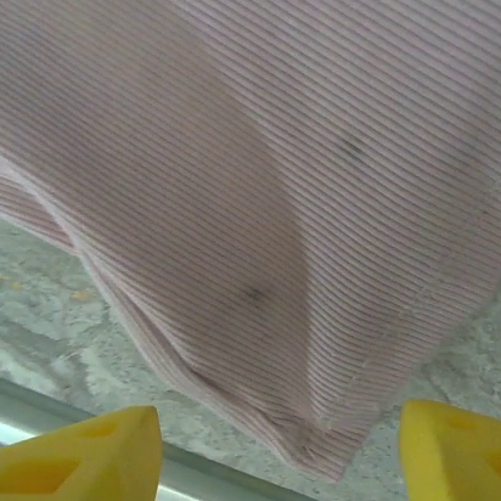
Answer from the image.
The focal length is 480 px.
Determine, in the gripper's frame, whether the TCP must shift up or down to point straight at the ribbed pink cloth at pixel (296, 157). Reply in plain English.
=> In the gripper's frame, pointing straight at the ribbed pink cloth at pixel (296, 157) requires the gripper to move up.
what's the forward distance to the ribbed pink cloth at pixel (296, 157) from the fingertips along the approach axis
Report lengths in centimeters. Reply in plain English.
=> Moving straight along its axis, the tool tip reaches the level of the ribbed pink cloth at pixel (296, 157) after 3.9 cm.
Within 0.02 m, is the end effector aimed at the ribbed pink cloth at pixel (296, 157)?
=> No.
